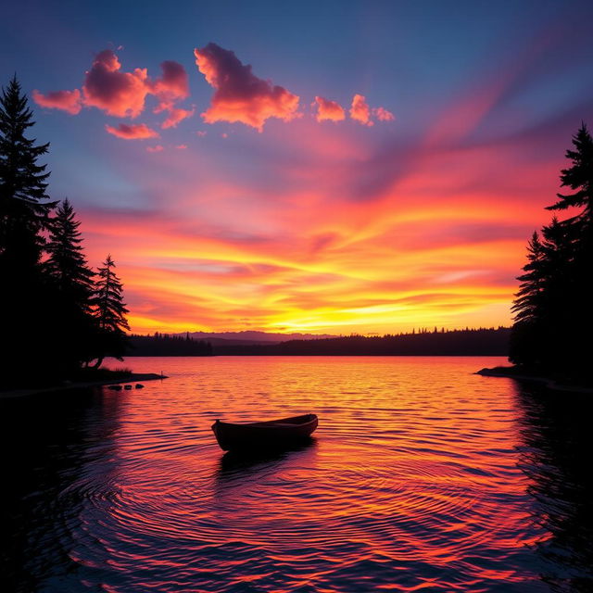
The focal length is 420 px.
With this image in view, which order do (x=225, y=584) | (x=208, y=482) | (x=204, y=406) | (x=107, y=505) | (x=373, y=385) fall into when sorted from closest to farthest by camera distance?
(x=225, y=584) → (x=107, y=505) → (x=208, y=482) → (x=204, y=406) → (x=373, y=385)

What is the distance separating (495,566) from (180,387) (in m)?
57.5

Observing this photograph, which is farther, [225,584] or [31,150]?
[31,150]

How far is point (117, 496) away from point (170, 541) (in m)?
4.43

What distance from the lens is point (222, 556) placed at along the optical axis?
9250 mm

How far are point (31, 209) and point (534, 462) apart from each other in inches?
1981

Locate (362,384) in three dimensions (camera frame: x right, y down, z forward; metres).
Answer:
(10.77, 14.23, 69.06)

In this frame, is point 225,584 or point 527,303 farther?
point 527,303

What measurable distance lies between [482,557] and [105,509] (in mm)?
10052

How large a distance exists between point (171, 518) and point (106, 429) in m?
17.4

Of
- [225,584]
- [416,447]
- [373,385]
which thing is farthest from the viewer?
[373,385]

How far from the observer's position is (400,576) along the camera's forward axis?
842cm

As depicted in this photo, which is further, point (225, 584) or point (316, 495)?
point (316, 495)

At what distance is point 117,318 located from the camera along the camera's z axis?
6912 cm

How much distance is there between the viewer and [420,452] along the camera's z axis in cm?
1980

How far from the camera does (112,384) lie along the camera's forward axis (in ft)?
196

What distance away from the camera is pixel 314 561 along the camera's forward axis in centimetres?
899

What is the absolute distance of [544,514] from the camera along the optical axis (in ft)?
38.4

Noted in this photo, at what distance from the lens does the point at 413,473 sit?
16203 mm

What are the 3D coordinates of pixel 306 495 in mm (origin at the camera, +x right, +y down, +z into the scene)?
(310, 6325, 13523)

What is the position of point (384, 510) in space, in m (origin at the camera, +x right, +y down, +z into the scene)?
(2.48, 6.06, 12.05)

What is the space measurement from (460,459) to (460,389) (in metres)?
40.6

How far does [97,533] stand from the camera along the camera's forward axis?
1051 cm
